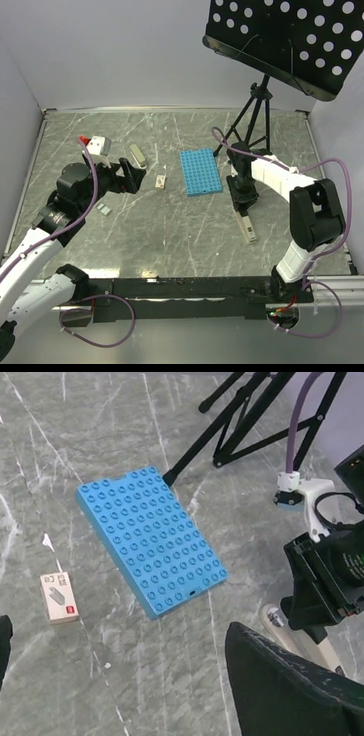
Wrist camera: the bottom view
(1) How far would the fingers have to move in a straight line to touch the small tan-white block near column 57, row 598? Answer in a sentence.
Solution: The small tan-white block near column 57, row 598 lies roughly 10.6 in from the fingertips.
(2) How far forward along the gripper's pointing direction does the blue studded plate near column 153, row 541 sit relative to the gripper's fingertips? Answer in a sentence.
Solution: The gripper's remaining advance to be level with the blue studded plate near column 153, row 541 is 10.4 in.
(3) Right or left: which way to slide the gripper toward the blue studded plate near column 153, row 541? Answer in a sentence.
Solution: The blue studded plate near column 153, row 541 lies to the gripper's right.
